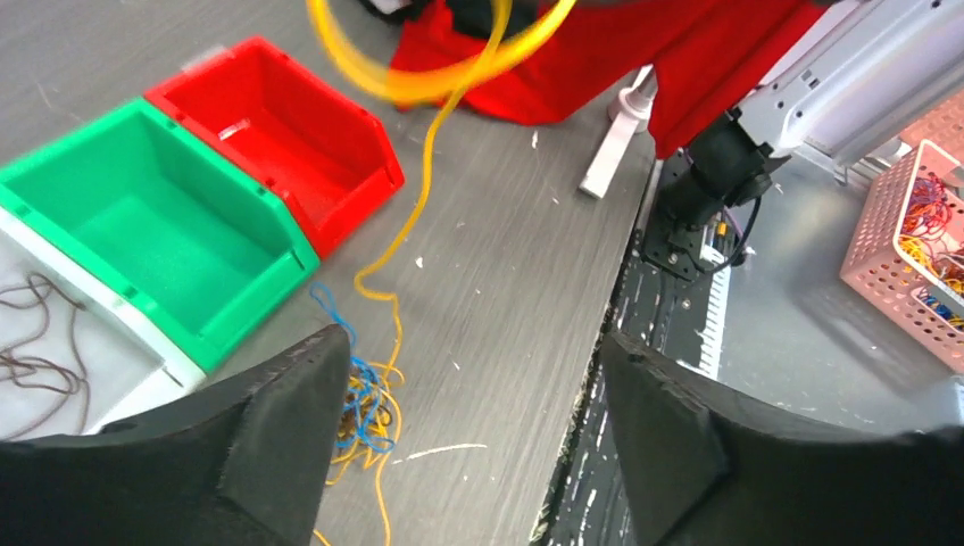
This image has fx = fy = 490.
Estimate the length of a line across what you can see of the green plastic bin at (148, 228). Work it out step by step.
Physical span ≈ 12.1 cm
Edge pixels: (106, 283), (212, 151)
Span in pixels = √((212 − 106)² + (283 − 151)²) = 169 px
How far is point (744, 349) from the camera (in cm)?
54.5
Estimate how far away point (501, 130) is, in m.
0.591
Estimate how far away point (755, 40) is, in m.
0.442
